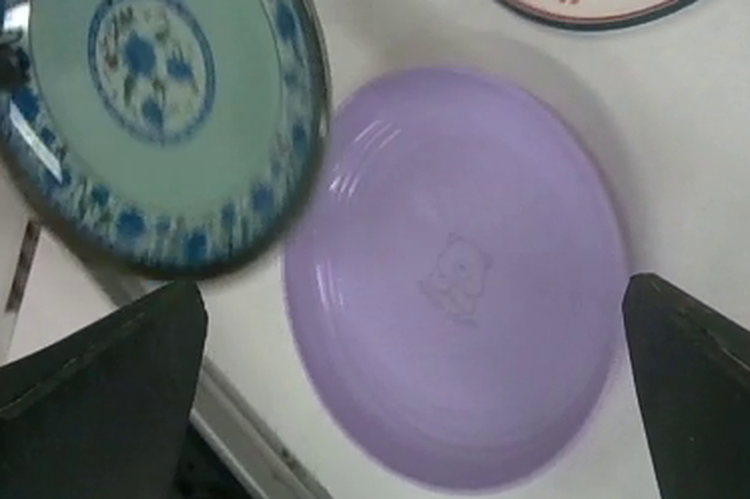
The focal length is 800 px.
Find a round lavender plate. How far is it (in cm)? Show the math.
Location: (458, 273)
Endpoints: (389, 467), (528, 95)
Span in the image = √((528 - 389)² + (467 - 95)²) = 397 px
Real span ≈ 19.2 cm
Distance = focal length × real span / span in the image = 800 × 19.2 / 397 = 38.7 cm
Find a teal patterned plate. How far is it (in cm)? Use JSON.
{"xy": [163, 129], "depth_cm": 27.4}
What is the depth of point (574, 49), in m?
0.346
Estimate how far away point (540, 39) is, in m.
0.356
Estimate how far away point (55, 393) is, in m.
0.092
